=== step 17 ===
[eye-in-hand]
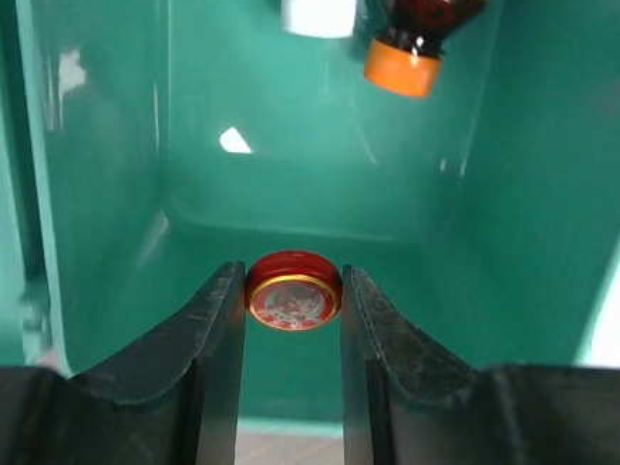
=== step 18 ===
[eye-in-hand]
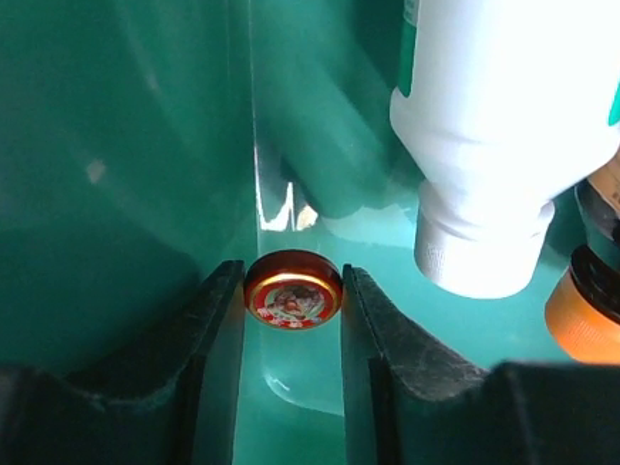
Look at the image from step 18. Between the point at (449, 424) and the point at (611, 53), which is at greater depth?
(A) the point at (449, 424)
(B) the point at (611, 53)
(B)
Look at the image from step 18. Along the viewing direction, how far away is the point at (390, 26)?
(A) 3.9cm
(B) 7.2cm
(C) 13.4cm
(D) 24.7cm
(C)
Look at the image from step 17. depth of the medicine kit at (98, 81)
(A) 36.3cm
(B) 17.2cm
(B)
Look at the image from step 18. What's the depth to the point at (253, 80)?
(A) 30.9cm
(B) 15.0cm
(B)
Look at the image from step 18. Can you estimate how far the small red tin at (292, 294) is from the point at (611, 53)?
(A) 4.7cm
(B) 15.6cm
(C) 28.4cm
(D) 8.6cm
(D)
